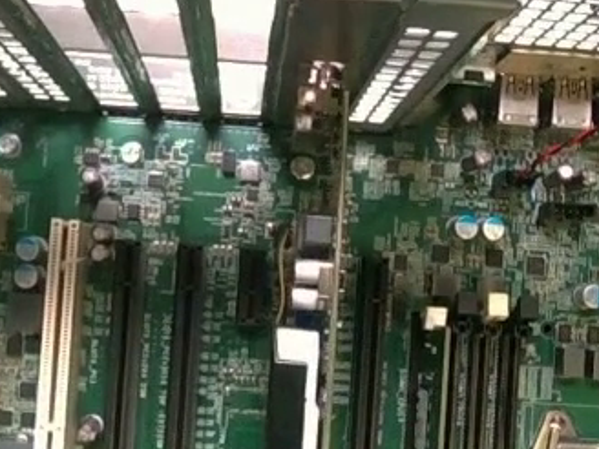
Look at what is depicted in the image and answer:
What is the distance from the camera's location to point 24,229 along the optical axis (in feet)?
0.779

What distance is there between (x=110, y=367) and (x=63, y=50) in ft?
0.341

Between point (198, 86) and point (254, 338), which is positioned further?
point (254, 338)

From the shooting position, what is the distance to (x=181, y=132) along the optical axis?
0.808 ft

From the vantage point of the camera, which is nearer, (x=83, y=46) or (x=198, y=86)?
(x=83, y=46)

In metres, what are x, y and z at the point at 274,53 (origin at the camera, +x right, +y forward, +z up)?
(-0.006, 0.180, 0.042)

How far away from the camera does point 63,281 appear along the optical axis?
0.225 meters

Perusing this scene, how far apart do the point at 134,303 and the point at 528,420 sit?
0.459 feet

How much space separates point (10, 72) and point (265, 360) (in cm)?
12.0

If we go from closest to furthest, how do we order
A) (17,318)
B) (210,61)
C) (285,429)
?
(285,429) → (210,61) → (17,318)

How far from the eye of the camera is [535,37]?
214 millimetres

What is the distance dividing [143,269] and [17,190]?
0.050 meters

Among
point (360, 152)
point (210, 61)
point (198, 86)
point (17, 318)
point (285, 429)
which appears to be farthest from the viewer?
point (360, 152)

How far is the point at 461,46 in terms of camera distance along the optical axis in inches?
6.58

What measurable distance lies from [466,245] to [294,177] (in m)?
0.063

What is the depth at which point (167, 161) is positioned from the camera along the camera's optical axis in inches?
9.63

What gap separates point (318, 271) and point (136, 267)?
7.9 cm

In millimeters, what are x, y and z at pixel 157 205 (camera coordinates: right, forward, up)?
(-48, 243, 6)

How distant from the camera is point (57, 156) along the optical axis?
0.241 meters

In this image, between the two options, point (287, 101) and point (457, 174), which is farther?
point (457, 174)

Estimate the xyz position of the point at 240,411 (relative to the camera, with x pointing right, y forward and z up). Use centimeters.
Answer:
(-2.0, 23.8, -6.3)

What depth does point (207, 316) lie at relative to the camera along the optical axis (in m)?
0.240

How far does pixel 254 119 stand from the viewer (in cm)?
24.4
